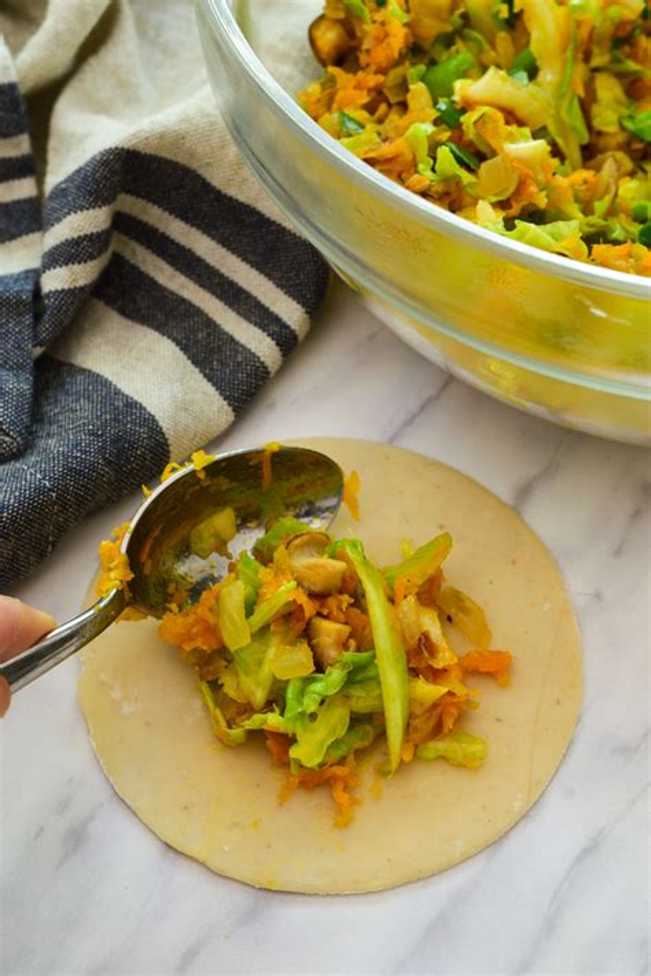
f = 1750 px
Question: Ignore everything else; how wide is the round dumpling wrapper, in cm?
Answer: 12.3 cm

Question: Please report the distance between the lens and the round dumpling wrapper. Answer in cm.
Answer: 44.5 cm

